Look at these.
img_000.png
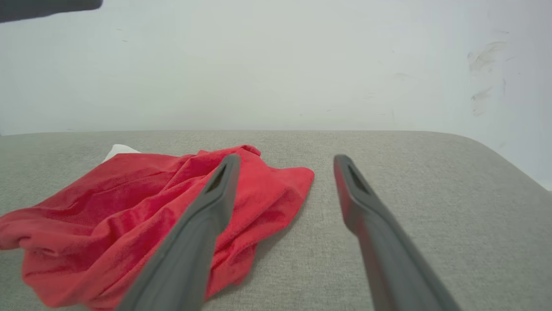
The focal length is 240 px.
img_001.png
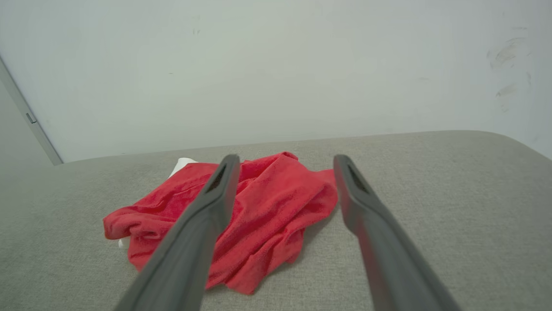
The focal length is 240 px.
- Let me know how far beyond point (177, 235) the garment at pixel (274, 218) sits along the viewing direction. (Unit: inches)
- 6.4 inches
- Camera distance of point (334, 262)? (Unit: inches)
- 9.2 inches
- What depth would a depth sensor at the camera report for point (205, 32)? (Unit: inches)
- 23.2 inches
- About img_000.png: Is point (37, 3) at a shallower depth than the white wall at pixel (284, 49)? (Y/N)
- Y
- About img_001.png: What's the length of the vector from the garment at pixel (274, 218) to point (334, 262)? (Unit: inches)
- 2.9 inches
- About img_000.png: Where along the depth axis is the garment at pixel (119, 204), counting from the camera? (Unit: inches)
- 7.9 inches
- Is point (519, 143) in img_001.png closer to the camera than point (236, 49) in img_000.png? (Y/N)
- Y
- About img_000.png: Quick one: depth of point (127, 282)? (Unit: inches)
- 6.2 inches
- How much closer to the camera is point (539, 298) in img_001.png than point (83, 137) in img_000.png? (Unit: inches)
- 11.3 inches
